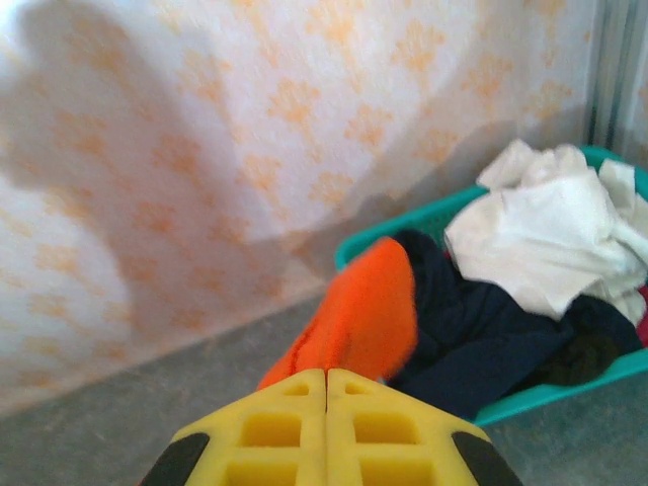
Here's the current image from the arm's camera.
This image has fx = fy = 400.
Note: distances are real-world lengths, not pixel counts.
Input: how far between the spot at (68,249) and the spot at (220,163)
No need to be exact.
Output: about 23 cm
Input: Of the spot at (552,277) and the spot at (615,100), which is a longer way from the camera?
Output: the spot at (615,100)
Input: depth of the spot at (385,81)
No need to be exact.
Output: about 43 cm
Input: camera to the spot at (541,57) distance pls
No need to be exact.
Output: about 44 cm
